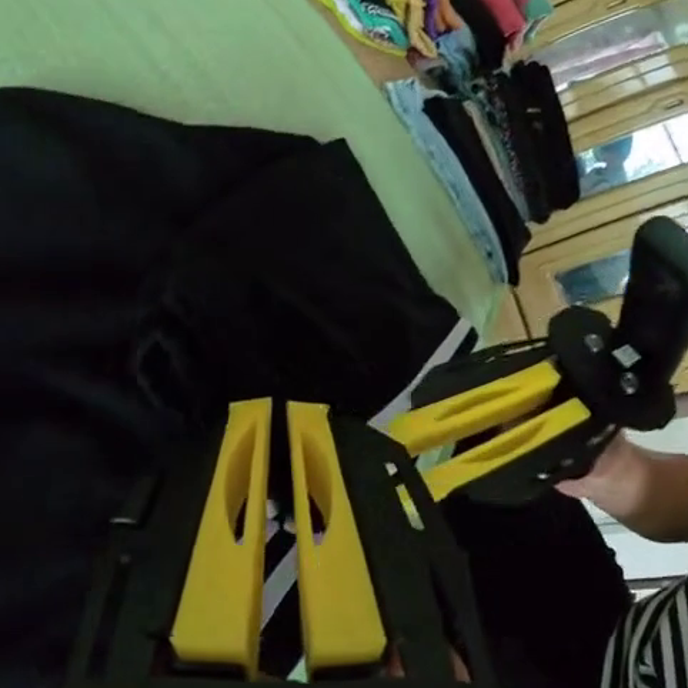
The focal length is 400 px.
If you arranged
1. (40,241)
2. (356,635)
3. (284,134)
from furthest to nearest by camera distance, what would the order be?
(284,134), (40,241), (356,635)

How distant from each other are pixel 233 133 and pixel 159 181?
10.8 cm

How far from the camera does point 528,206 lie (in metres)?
1.006

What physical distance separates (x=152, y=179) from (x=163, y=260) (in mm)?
59

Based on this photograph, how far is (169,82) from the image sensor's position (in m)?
0.278

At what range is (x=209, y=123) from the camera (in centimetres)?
30.0

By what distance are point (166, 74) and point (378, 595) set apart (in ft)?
1.234

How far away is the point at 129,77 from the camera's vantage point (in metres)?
0.247

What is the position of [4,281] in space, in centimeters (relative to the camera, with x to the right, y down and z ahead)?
(-16.2, -3.9, 15.2)

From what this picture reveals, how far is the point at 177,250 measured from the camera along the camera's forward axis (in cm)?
24.3

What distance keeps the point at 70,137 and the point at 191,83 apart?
14.7 cm

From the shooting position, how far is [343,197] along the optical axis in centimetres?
40.9

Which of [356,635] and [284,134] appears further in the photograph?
[284,134]

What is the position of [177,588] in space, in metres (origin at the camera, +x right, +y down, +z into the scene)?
(-0.030, 0.044, 0.060)

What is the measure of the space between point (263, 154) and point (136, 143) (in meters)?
0.128

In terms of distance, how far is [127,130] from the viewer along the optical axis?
22.6 cm

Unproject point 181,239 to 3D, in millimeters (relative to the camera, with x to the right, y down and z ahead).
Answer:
(-103, -72, 248)

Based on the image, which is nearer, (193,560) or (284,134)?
(193,560)

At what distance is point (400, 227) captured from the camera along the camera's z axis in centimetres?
51.4

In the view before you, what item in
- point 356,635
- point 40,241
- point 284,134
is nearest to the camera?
point 356,635

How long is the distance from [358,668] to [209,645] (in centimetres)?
2.6

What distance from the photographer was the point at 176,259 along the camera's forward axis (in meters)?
0.240
